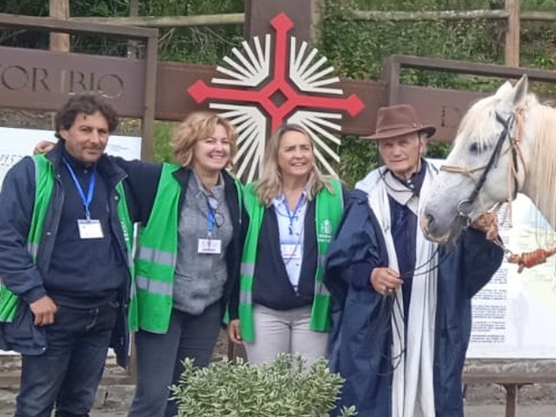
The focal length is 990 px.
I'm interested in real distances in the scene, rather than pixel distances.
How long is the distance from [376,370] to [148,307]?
1.02 metres

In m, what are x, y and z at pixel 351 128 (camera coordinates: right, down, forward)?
(0.44, -0.48, 5.98)

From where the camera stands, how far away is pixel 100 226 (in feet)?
13.7

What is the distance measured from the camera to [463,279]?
4.27 m

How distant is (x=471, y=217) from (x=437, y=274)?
1.13 feet

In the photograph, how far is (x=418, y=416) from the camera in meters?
4.14

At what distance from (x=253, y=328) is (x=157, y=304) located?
1.39ft

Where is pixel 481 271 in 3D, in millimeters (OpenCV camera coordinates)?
(884, 274, 4254)

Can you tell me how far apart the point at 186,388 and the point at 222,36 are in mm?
7648

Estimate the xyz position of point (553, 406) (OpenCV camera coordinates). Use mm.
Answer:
(2011, 1447, 7050)

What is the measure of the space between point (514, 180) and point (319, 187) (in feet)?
2.87

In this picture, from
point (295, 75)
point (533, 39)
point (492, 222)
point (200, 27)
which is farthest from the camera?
point (533, 39)

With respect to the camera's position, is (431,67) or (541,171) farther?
(431,67)

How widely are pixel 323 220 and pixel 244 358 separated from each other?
1582 millimetres

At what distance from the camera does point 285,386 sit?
12.1ft

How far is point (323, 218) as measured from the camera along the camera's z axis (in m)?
4.37

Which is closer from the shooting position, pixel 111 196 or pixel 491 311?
pixel 111 196

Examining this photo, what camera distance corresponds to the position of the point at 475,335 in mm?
6074

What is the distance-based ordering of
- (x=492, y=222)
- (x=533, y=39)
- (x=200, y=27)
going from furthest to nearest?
1. (x=533, y=39)
2. (x=200, y=27)
3. (x=492, y=222)

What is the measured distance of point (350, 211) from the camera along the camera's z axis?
425 centimetres

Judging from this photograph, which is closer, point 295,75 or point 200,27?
point 295,75

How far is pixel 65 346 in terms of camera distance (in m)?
4.15

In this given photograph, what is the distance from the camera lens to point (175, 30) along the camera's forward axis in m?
10.8
